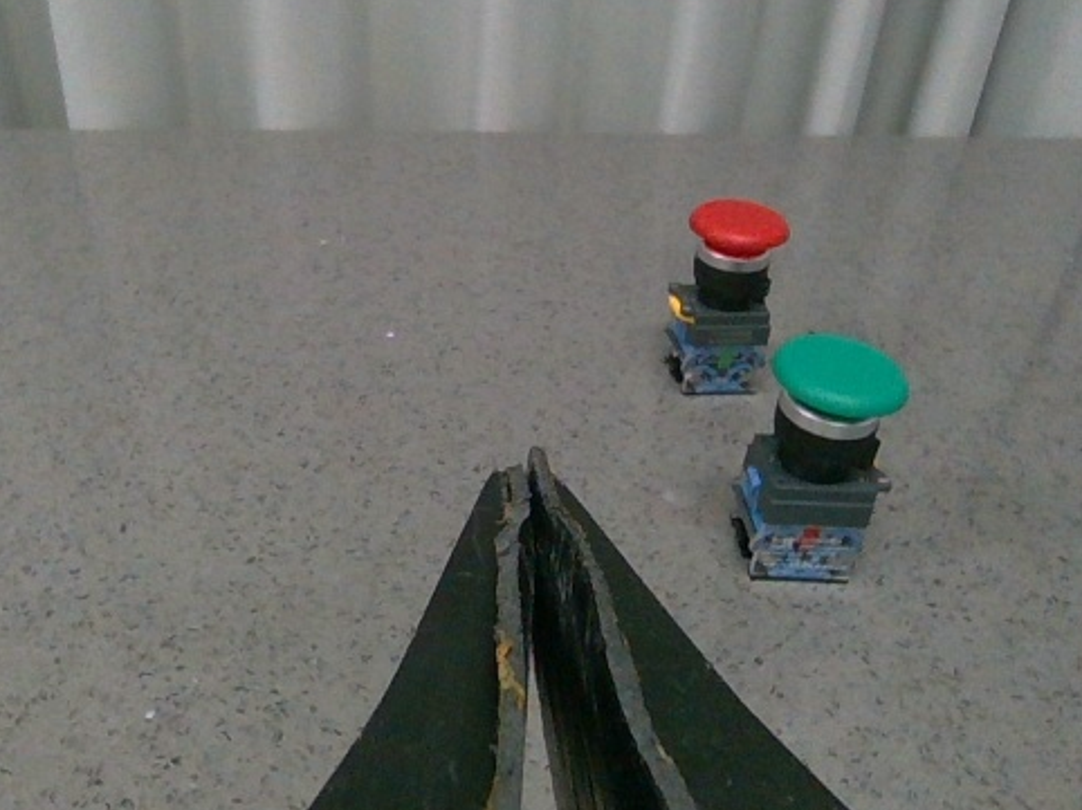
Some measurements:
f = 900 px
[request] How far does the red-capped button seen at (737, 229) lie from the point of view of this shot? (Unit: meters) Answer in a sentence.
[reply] The depth of the red-capped button seen at (737, 229) is 0.343 m.
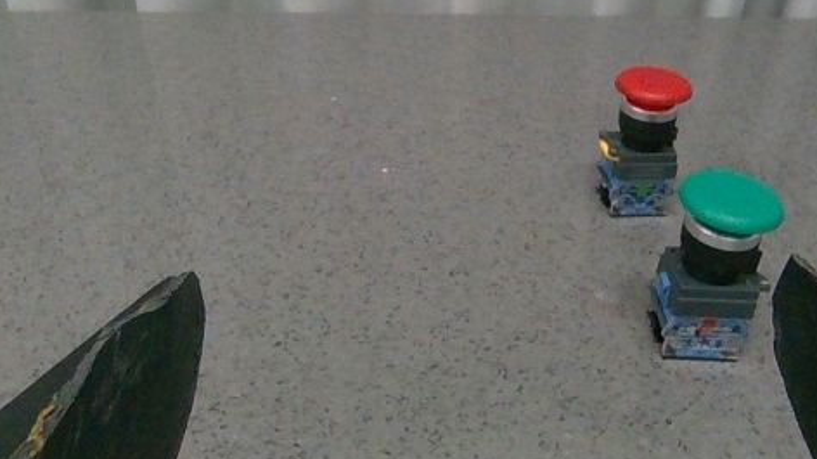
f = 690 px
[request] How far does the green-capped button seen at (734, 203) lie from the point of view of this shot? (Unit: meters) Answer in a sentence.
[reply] The depth of the green-capped button seen at (734, 203) is 0.261 m.
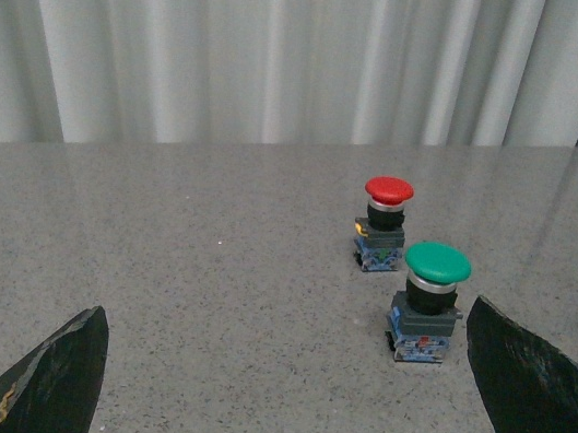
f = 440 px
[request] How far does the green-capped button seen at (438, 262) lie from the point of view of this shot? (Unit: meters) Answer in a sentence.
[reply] The depth of the green-capped button seen at (438, 262) is 0.262 m.
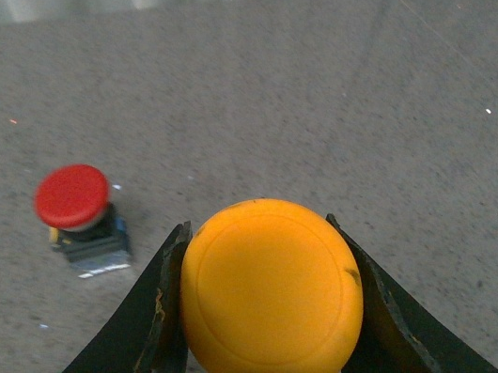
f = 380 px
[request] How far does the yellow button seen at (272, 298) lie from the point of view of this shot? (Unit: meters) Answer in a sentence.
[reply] The depth of the yellow button seen at (272, 298) is 0.072 m.
